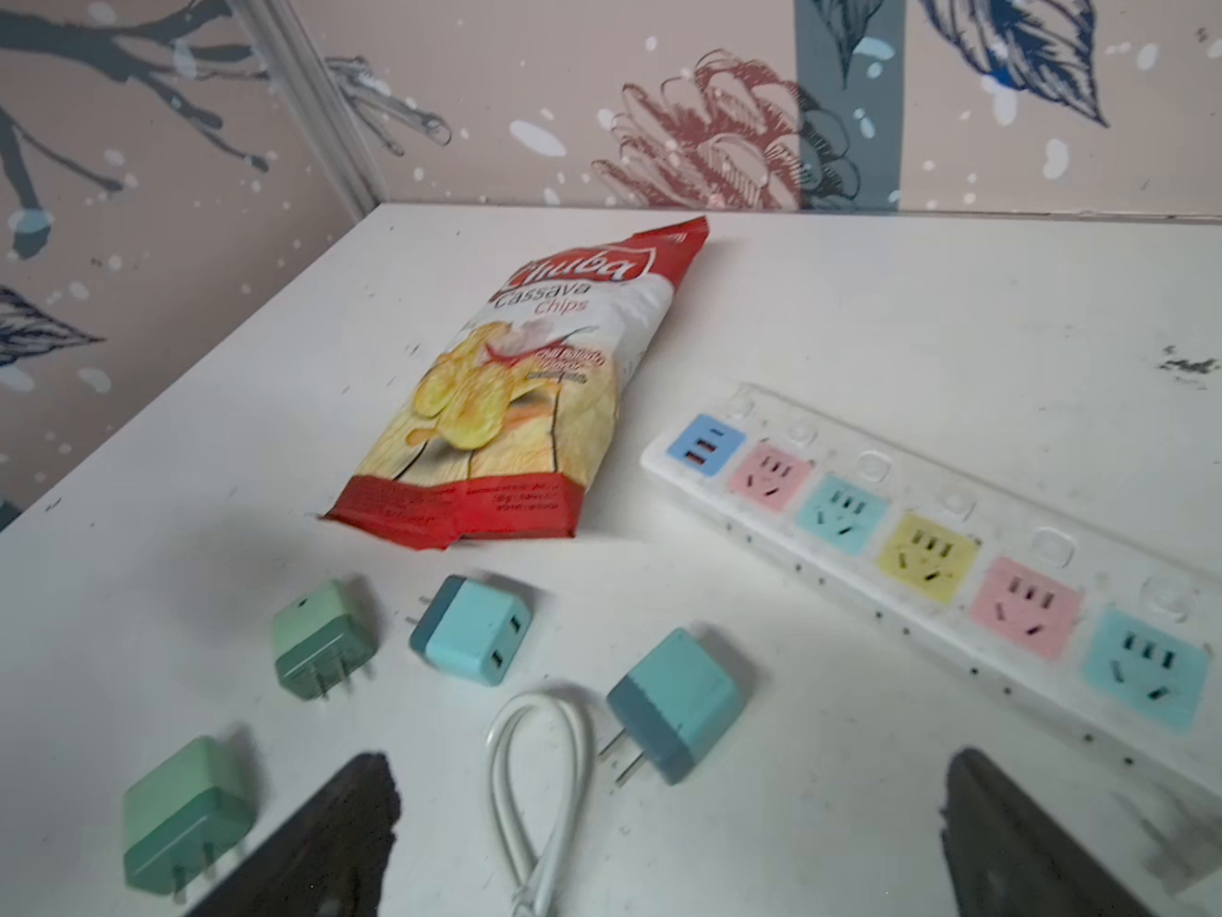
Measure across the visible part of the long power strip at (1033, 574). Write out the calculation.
Actual size: about 8.2 cm
Endpoints: (973, 681), (1067, 517)
Size in the image = sqrt((1067 - 973)^2 + (681 - 517)^2) = 189 px
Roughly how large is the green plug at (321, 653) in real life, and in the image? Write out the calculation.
Actual size: about 4.8 cm
Endpoints: (292, 604), (339, 682)
Size in the image = sqrt((339 - 292)^2 + (682 - 604)^2) = 91 px
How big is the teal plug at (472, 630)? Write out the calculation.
Actual size: about 5.0 cm
Endpoints: (428, 608), (516, 652)
Size in the image = sqrt((516 - 428)^2 + (652 - 608)^2) = 98 px
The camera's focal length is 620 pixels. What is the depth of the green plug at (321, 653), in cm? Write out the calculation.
Depth = focal length * actual size / size in the image = 620 * 4.8 / 91 = 32.7 cm
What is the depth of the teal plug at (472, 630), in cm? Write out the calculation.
Depth = focal length * actual size / size in the image = 620 * 5.0 / 98 = 31.6 cm
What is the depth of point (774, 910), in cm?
23.3
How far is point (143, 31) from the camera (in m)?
0.579
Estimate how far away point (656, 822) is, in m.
0.260
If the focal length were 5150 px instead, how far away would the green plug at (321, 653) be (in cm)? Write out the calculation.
Depth = focal length * actual size / size in the image = 5150 * 4.8 / 91 = 271.6 cm
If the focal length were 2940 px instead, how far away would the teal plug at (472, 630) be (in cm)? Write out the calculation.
Depth = focal length * actual size / size in the image = 2940 * 5.0 / 98 = 150.0 cm
